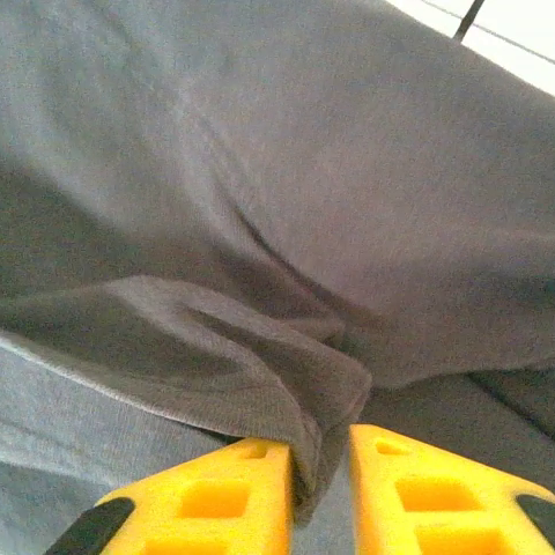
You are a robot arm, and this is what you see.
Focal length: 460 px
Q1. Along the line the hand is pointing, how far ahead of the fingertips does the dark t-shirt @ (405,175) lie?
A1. approx. 82 millimetres

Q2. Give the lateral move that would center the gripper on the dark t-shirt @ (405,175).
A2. right: 28 millimetres

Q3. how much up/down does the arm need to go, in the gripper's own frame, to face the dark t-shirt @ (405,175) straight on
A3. up: 37 millimetres

